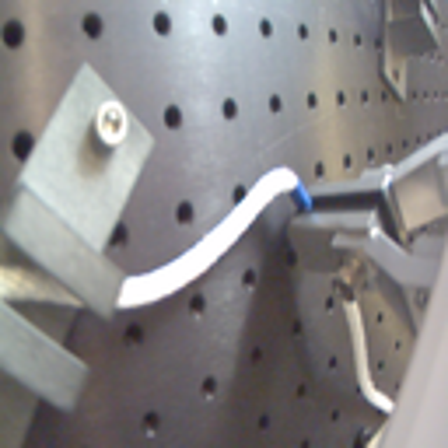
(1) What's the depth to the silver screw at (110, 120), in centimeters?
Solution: Approximately 9.9 cm.
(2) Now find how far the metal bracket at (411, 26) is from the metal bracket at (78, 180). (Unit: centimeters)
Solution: Approximately 20.4 cm.
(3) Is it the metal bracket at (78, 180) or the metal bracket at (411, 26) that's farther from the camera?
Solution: The metal bracket at (411, 26).
